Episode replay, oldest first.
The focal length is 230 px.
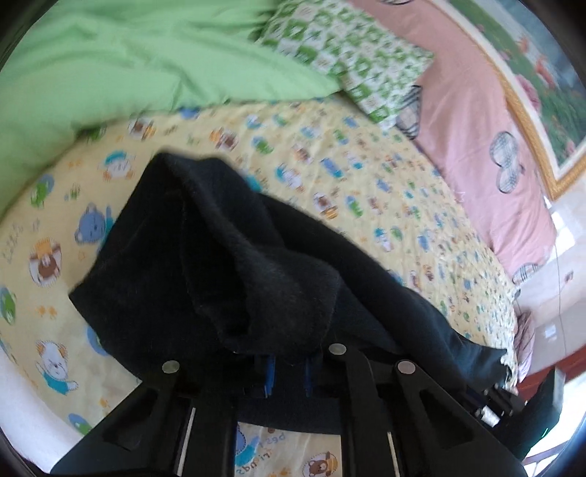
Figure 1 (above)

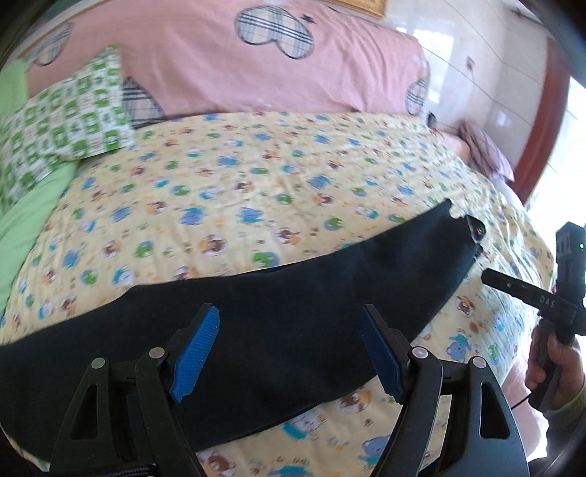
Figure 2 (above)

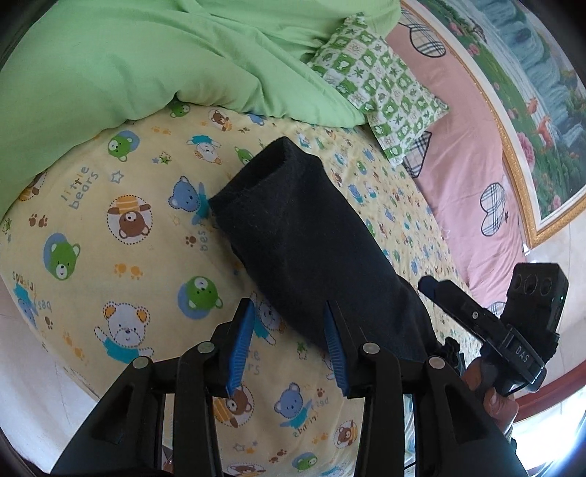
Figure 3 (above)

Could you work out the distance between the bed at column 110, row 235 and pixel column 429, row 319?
The distance is about 40 cm.

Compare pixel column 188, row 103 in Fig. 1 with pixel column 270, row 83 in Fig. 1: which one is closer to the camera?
It's pixel column 188, row 103 in Fig. 1.

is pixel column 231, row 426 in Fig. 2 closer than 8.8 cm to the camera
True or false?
False.

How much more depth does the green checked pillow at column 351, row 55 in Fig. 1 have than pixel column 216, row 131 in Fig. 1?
The gap is 9 cm.

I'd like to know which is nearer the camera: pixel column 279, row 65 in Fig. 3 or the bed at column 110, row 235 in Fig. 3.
The bed at column 110, row 235 in Fig. 3 is closest.

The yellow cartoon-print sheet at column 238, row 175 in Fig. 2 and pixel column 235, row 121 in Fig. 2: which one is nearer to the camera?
The yellow cartoon-print sheet at column 238, row 175 in Fig. 2, by the look of it.

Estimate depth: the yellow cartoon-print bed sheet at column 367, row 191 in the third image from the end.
30 cm.

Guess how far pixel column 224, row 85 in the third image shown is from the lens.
17 cm.

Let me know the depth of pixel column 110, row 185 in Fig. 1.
Maybe 12 cm.

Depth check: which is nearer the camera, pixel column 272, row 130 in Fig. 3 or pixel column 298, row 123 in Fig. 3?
Pixel column 272, row 130 in Fig. 3 is nearer.

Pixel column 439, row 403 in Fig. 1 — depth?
The depth is 5 cm.

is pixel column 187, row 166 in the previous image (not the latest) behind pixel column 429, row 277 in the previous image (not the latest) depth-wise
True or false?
True.

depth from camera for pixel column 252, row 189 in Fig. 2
Depth: 31 cm.

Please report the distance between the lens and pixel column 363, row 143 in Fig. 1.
37 cm.

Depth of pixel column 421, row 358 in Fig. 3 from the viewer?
The depth is 24 cm.

